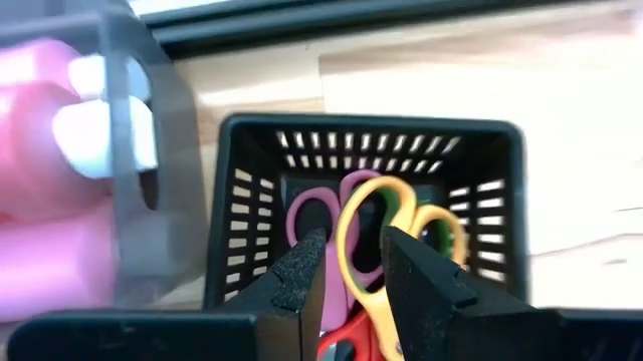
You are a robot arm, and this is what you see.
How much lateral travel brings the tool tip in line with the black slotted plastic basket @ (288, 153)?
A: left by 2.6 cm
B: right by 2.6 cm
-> A
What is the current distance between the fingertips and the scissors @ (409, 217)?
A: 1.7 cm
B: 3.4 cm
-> B
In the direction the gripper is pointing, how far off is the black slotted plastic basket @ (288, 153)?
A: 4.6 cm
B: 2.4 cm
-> A
